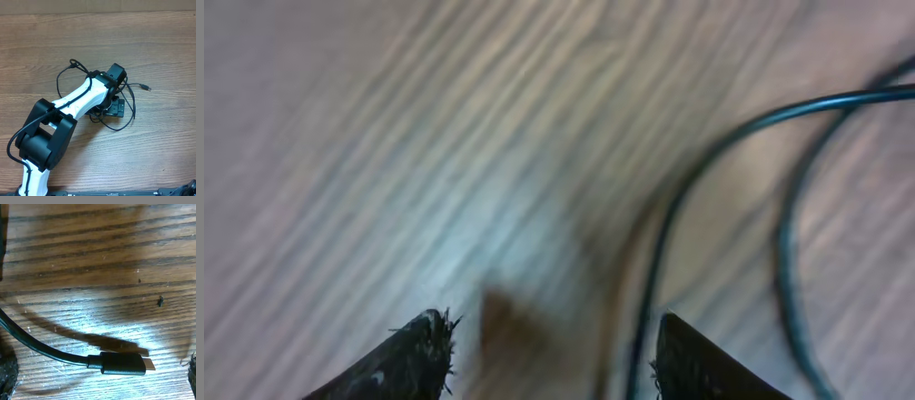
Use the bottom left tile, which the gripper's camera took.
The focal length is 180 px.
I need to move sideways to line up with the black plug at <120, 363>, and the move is one centimetre right.
